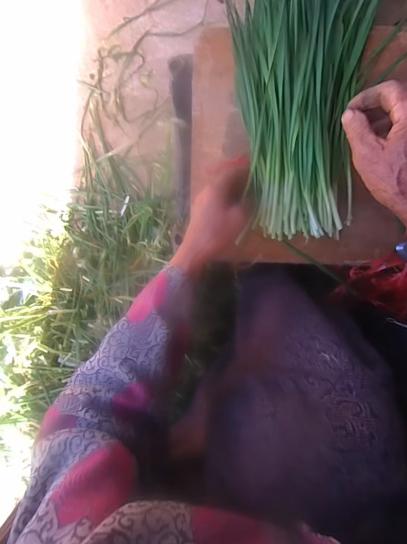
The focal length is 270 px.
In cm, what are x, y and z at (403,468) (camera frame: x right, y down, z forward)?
(17.9, 17.8, 24.1)

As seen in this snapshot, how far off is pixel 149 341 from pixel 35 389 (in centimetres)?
40.6

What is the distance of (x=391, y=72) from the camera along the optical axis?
0.46 meters

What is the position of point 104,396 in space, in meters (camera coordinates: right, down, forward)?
(-0.108, 0.135, 0.280)

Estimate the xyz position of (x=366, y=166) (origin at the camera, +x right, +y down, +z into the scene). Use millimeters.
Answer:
(161, -102, 294)

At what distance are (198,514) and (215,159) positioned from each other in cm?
44.3

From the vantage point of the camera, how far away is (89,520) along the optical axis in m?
0.18

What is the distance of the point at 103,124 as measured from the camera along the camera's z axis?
74.2 centimetres

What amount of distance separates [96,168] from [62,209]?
13.9 cm

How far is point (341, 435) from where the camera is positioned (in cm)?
24.6

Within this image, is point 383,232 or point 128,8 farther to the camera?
point 128,8

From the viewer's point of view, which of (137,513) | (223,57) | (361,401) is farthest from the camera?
(223,57)

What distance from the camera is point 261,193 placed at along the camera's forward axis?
1.416 ft

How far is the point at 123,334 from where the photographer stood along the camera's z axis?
312 millimetres

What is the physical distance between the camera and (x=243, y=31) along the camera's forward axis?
44.5 centimetres

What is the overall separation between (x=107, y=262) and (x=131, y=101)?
423 mm

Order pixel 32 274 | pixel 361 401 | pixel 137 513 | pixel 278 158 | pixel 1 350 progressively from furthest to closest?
pixel 32 274
pixel 1 350
pixel 278 158
pixel 361 401
pixel 137 513

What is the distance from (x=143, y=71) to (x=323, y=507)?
3.040ft

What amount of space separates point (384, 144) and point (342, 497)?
0.33m

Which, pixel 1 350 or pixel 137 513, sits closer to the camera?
pixel 137 513

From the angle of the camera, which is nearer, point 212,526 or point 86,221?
point 212,526

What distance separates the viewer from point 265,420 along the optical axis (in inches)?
10.59

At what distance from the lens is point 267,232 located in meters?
0.43
